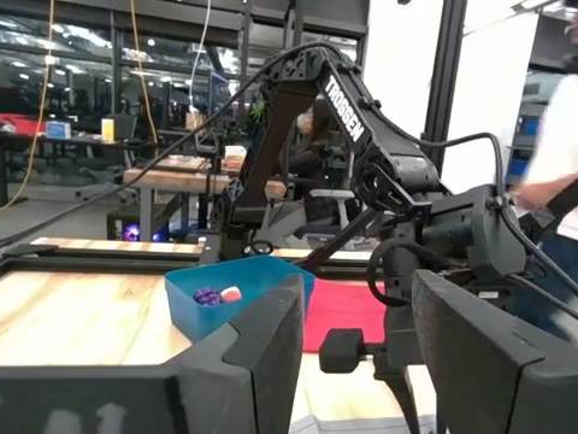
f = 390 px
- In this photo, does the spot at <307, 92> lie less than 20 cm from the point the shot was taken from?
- no
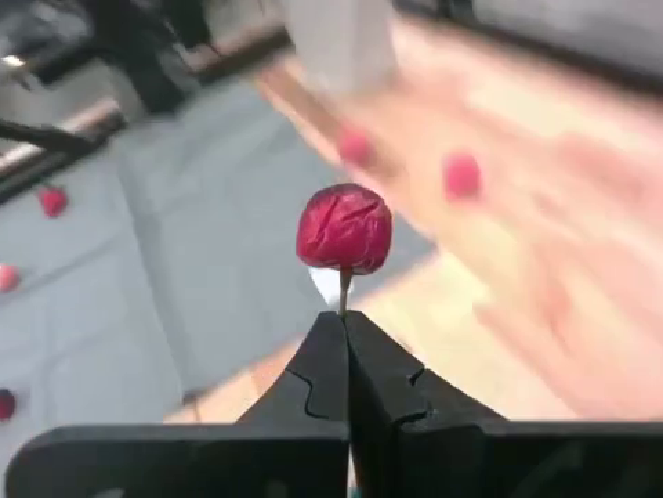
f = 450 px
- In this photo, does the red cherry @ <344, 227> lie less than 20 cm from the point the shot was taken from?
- yes
